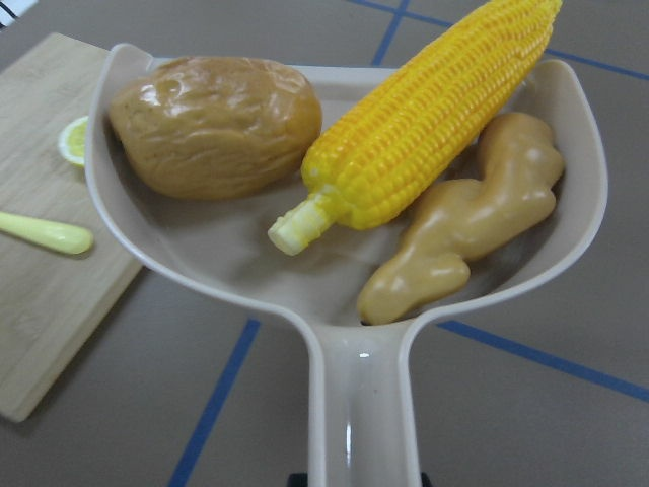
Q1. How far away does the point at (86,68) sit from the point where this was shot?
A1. Approximately 18.5 inches.

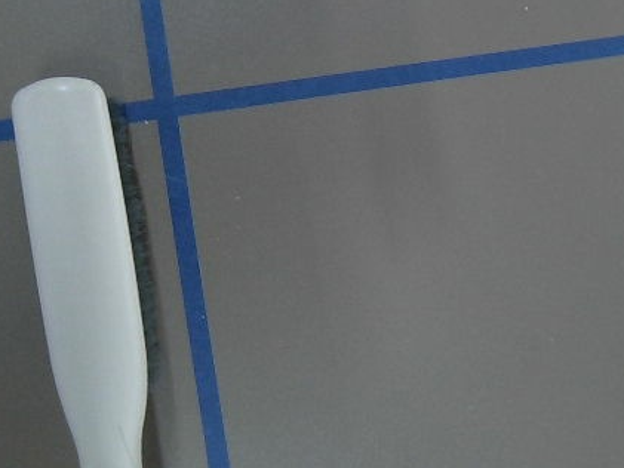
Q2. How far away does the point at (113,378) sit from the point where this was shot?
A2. Approximately 11.3 inches.

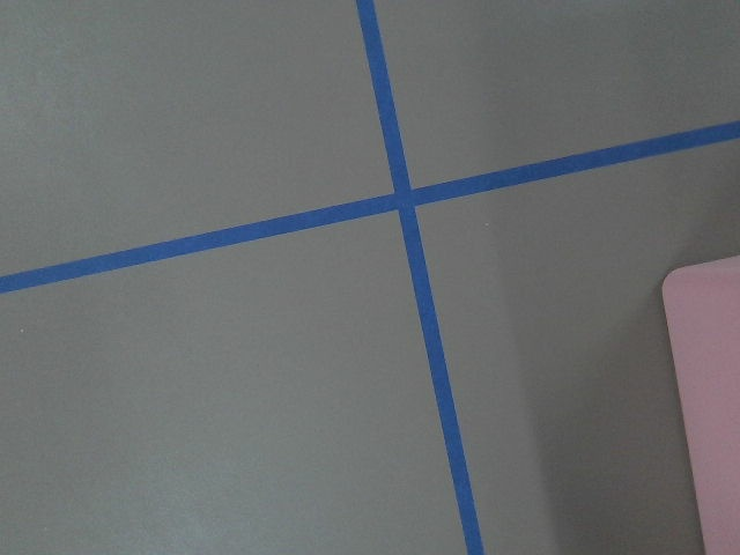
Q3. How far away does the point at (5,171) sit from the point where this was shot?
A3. Approximately 12.7 inches.

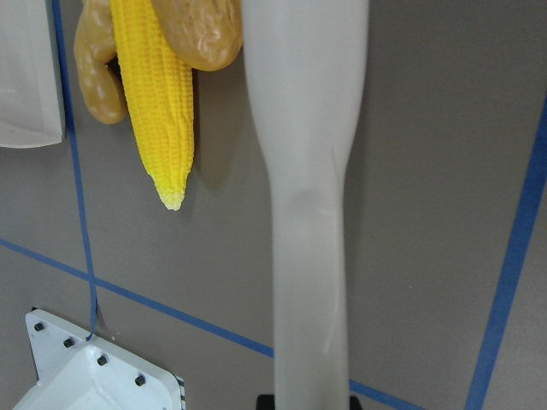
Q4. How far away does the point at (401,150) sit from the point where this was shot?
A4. Approximately 9.6 inches.

